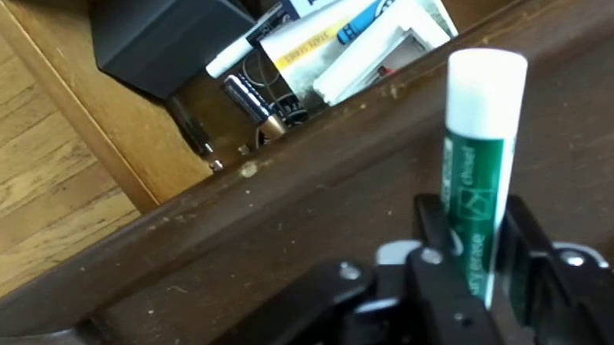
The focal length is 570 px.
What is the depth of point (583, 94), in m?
0.226
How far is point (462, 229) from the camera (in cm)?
15.2
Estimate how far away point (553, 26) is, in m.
0.191
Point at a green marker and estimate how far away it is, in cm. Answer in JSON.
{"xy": [487, 72], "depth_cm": 13.0}
